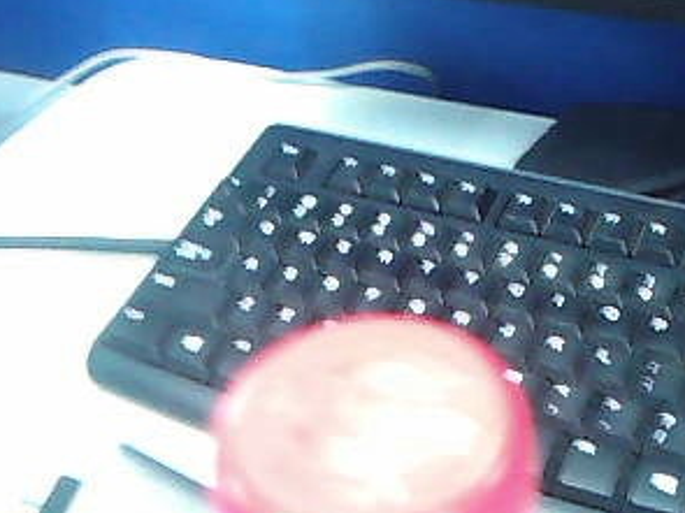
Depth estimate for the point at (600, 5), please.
Roughly 34.6 cm.
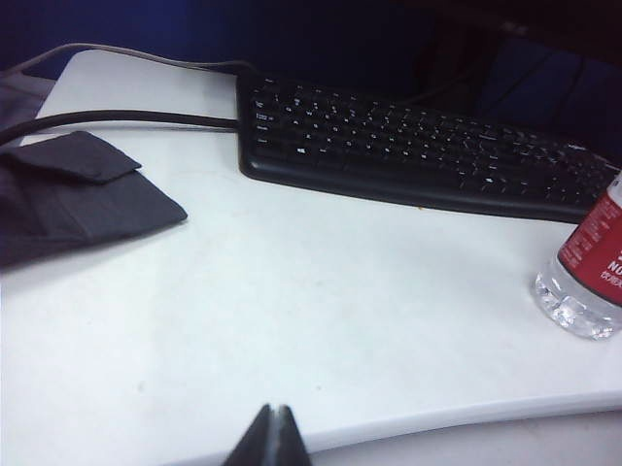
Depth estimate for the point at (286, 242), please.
Roughly 29.2 cm.
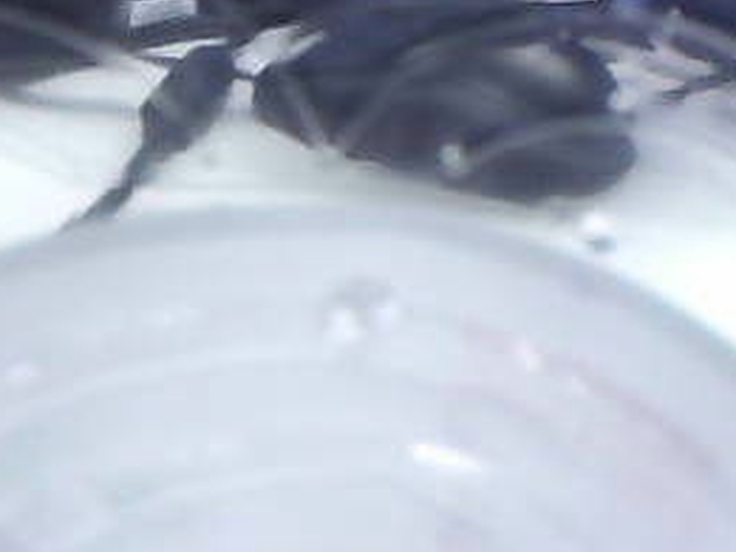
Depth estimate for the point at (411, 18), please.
Roughly 33.7 cm.
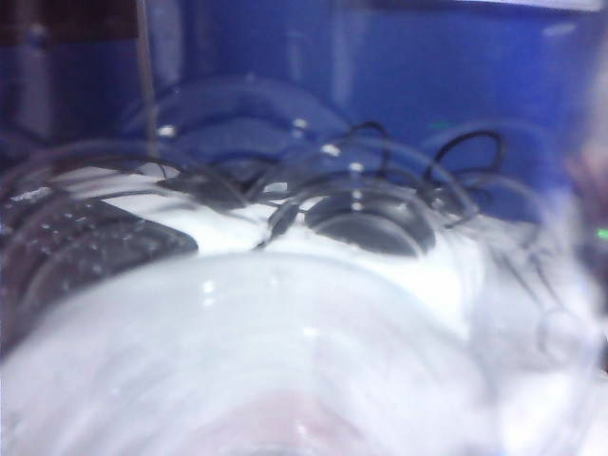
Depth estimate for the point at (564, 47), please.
Roughly 46.6 cm.
